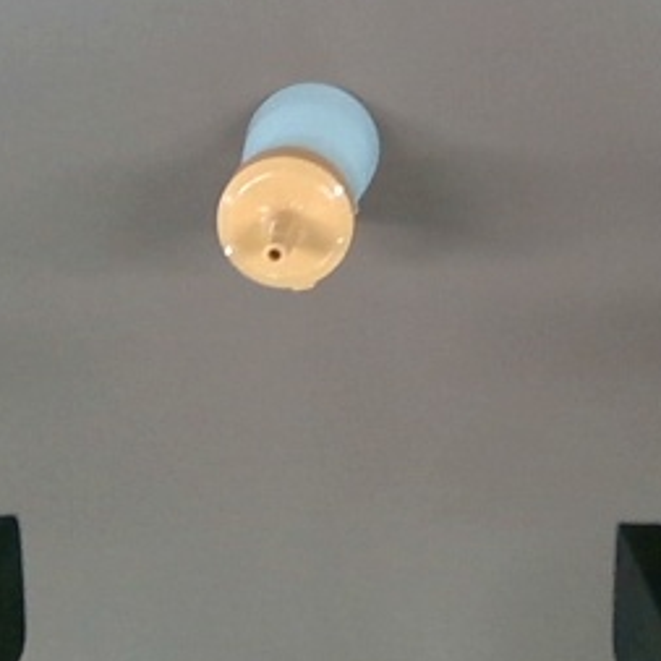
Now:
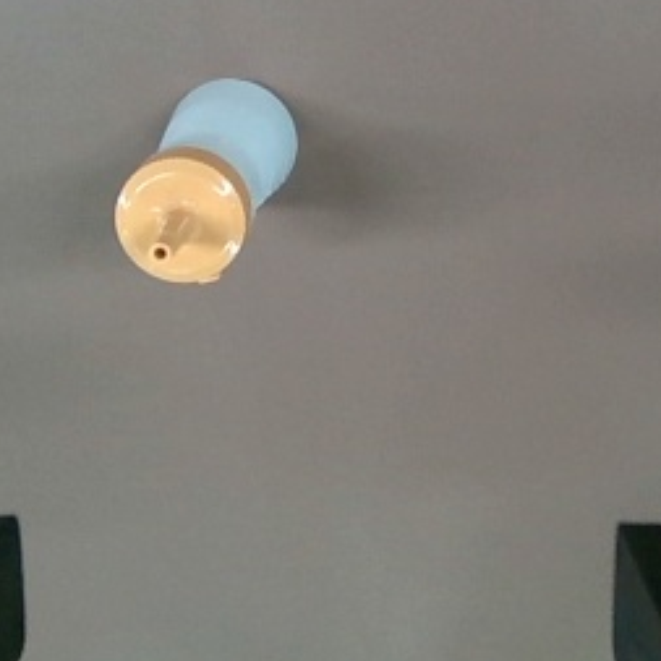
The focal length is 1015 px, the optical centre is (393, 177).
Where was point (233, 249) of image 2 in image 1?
[337, 257]
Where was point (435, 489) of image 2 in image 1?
[482, 524]
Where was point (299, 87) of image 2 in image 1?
[385, 97]
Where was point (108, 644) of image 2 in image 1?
[126, 659]
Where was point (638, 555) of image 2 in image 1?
on the gripper
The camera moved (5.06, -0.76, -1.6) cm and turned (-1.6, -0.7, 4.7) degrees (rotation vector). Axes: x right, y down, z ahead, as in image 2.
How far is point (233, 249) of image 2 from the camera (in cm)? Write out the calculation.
Match in image 1: (337, 257)
Lens distortion: small
Without the rotation = (337, 257) rotated by (1.6, 0.7, -4.7) degrees = (355, 232)
Disparity in x = 355 − 233 = 122 px
Pixels from centre = 355 − 393 = -38 px
Depth = (focal length × move right − pixels from centre × move ahead) / disparity = (1015 × 5.06 − (-38) × (-1.6)) / 122 = (5135.9 − 60.8) / 122 = 5075.1 / 122 = 41.6 cm
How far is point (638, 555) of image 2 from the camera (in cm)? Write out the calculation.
Match in image 1: it moves with the camera, so can't triangulate
Depth ≈ 13.8 cm
